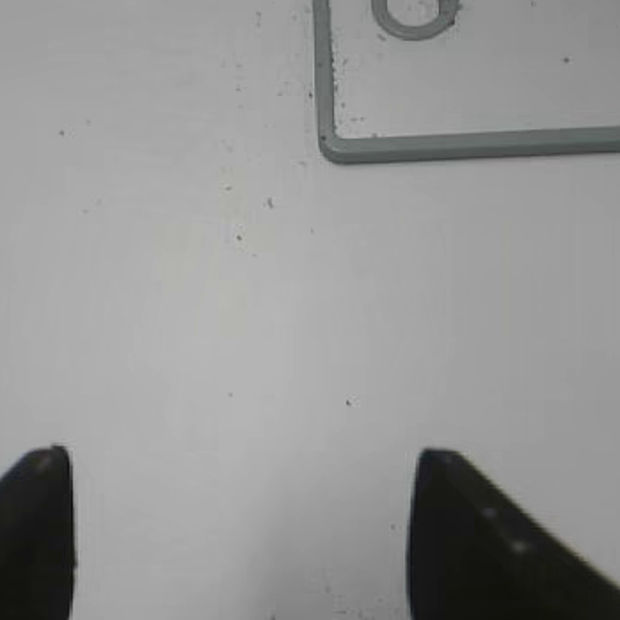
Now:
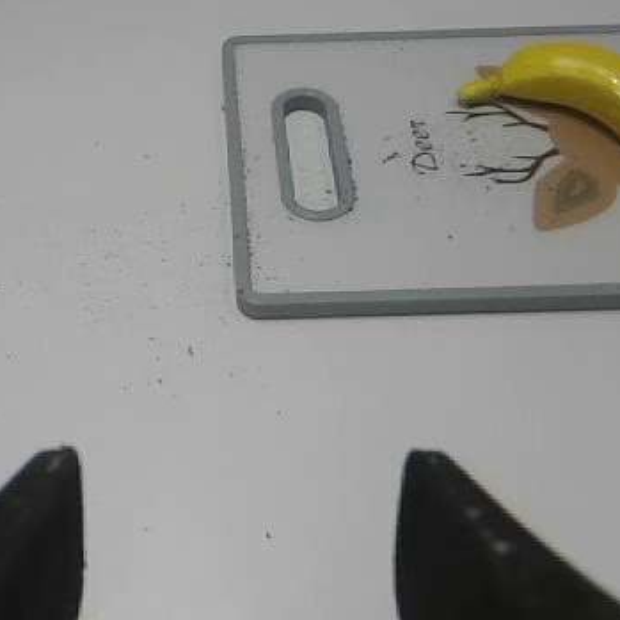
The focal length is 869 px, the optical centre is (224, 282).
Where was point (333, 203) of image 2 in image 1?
[432, 11]
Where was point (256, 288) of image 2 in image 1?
[340, 133]
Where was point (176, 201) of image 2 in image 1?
[251, 11]
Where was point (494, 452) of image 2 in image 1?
[584, 323]
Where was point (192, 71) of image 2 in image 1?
out of view
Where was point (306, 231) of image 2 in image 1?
[399, 55]
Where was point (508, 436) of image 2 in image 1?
[602, 305]
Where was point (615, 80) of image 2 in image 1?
out of view
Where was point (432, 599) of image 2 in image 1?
on the gripper
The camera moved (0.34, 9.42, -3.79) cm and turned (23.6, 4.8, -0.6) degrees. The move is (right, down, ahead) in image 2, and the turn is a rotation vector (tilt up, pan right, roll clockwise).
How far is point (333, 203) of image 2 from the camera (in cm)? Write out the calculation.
Match in image 1: (432, 11)
Lens distortion: small
With the camera's turn undone = (432, 11) rotated by (-23.6, -4.8, 0.6) degrees = (350, 381)
Parallax in y = 381 - 203 = 178 px
Pixels from centre = 381 - 282 = 99 px
Depth = (focal length * move down - pixels from centre * move ahead) / parallax = (869 * 9.42 - 99 * (-3.79)) / 178 = (8185.98 - (-375.21)) / 178 = 8561.19 / 178 = 48.1 cm
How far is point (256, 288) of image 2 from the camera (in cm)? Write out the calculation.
Match in image 1: (340, 133)
Lens distortion: small
With the camera's turn undone = (340, 133) rotated by (-23.6, -4.8, 0.6) degrees = (266, 497)
Parallax in y = 497 - 288 = 209 px
Pixels from centre = 497 - 282 = 215 px
Depth = (focal length * move down - pixels from centre * move ahead) / parallax = (869 * 9.42 - 215 * (-3.79)) / 209 = (8185.98 - (-814.85)) / 209 = 9000.83 / 209 = 43.1 cm
